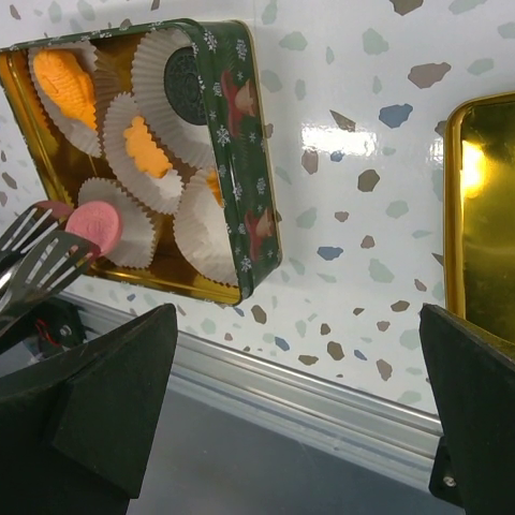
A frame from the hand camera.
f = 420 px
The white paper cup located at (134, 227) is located 9 inches from the end effector's fingertips.
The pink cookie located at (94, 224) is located 9 inches from the end effector's fingertips.
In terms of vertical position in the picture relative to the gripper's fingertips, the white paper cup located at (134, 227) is further up.
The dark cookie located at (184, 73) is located 7 inches from the end effector's fingertips.
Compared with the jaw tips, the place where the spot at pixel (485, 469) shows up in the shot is lower.
